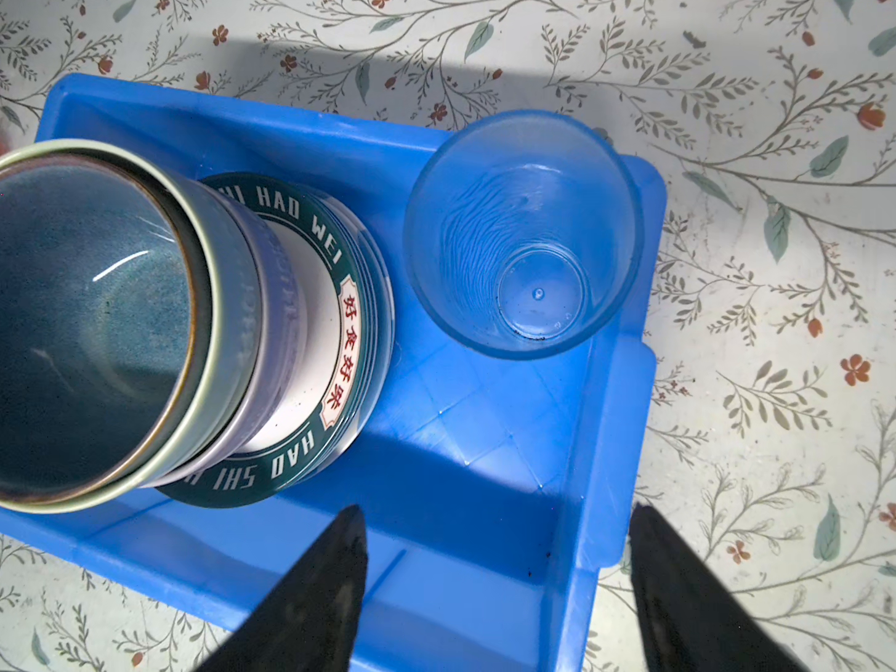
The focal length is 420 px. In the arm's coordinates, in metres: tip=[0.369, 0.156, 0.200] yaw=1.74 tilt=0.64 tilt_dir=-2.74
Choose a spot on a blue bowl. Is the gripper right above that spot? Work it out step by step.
Blue bowl: pixel (53, 323)
Going straight down, the gripper lands at: (542, 421)
Offset right in the image ~ -0.258 m
Offset up in the image ~ 0.055 m
Image right, in the arm's axes = (cos(yaw), sin(yaw)) = (cos(1.74), sin(1.74)) = (-0.168, 0.986)
Image up, in the arm's axes = (-sin(yaw), cos(yaw)) = (-0.986, -0.168)
Move = offset right * image right + offset up * image up = -0.258 * (-0.168, 0.986) + 0.055 * (-0.986, -0.168) = (-0.011, -0.264) m
Target = tip + move = (0.369, 0.156) + (-0.011, -0.264) = (0.358, -0.108) m
Distance to move = sqrt((-0.011)**2 + (-0.264)**2) = 0.264 m
Lined up (within 0.02 m)? 0.264 >= 0.02, so no
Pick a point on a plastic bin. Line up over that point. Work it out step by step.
Plastic bin: pixel (475, 477)
Going straight down, the gripper lands at: (542, 421)
Offset right in the image ~ -0.045 m
Offset up in the image ~ -0.035 m
Image right, in the arm's axes = (cos(yaw), sin(yaw)) = (cos(1.74), sin(1.74)) = (-0.168, 0.986)
Image up, in the arm's axes = (-sin(yaw), cos(yaw)) = (-0.986, -0.168)
Move = offset right * image right + offset up * image up = -0.045 * (-0.168, 0.986) + (-0.035) * (-0.986, -0.168) = (0.042, -0.038) m
Target = tip + move = (0.369, 0.156) + (0.042, -0.038) = (0.411, 0.118) m
Distance to move = sqrt(0.042**2 + (-0.038)**2) = 0.057 m
Lined up already (within 0.02 m)? 0.057 >= 0.02, so no
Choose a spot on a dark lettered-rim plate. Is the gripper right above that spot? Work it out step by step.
Dark lettered-rim plate: pixel (341, 342)
Going straight down, the gripper lands at: (542, 421)
Offset right in the image ~ -0.124 m
Offset up in the image ~ 0.048 m
Image right, in the arm's axes = (cos(yaw), sin(yaw)) = (cos(1.74), sin(1.74)) = (-0.168, 0.986)
Image up, in the arm's axes = (-sin(yaw), cos(yaw)) = (-0.986, -0.168)
Move = offset right * image right + offset up * image up = -0.124 * (-0.168, 0.986) + 0.048 * (-0.986, -0.168) = (-0.026, -0.130) m
Target = tip + move = (0.369, 0.156) + (-0.026, -0.130) = (0.343, 0.026) m
Distance to move = sqrt((-0.026)**2 + (-0.130)**2) = 0.133 m
Lined up (within 0.02 m)? 0.133 >= 0.02, so no
